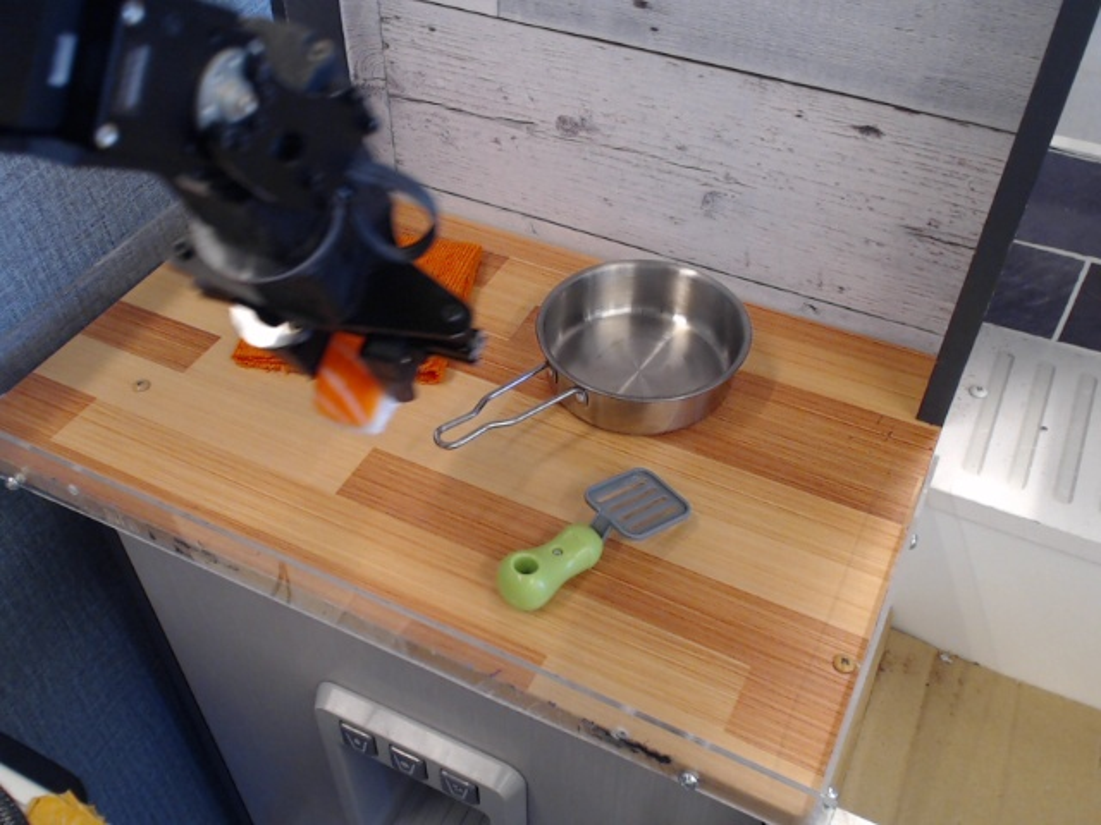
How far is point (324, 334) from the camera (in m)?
0.38
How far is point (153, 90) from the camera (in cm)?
19.6
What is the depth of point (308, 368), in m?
0.37
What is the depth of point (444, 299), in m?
0.32
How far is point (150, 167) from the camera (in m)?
0.20
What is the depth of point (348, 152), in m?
0.26
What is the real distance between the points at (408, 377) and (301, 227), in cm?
8.0
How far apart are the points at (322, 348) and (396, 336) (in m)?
0.06
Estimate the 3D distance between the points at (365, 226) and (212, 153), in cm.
9.4
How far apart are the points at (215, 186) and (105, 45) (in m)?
0.06
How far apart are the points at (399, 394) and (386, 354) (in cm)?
4.0
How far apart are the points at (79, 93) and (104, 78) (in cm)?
0.6
